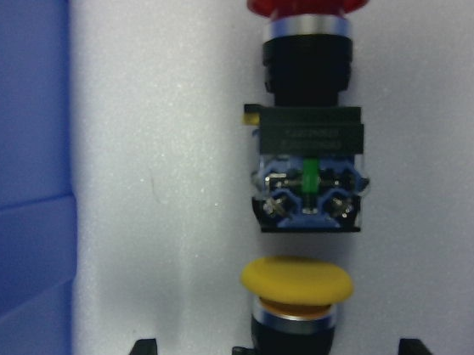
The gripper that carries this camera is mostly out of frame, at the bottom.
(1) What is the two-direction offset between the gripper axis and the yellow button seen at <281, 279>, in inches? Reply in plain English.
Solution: Slide 0.1 inches left and 1.4 inches up.
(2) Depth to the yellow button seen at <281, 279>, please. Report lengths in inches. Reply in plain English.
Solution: Somewhere near 5.2 inches.
